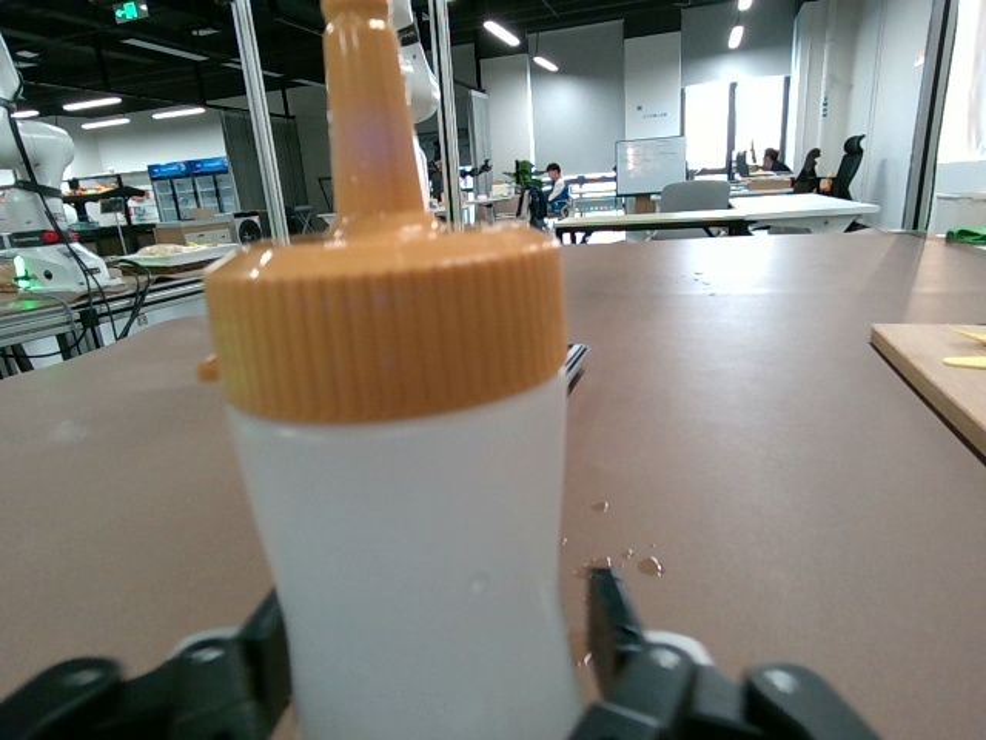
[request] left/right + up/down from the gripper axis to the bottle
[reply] Shift it 4 millimetres left and 72 millimetres up.
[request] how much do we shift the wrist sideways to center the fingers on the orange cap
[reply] 4 millimetres left or so.
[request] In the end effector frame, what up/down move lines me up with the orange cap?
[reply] Estimate: 76 millimetres up.
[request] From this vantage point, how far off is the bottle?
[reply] Approximately 82 millimetres.
